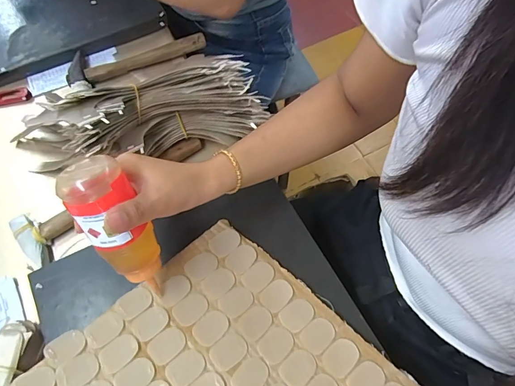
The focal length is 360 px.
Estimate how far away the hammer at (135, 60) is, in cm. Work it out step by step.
Edge pixels: (67, 75), (205, 47)
Physical size across the line of sight: about 22.1 cm
Size in the image = sqrt((205 - 67)^2 + (75 - 47)^2) = 141 px
Depth = focal length * physical size / size in the image = 360 * 22.1 / 141 = 56.4 cm
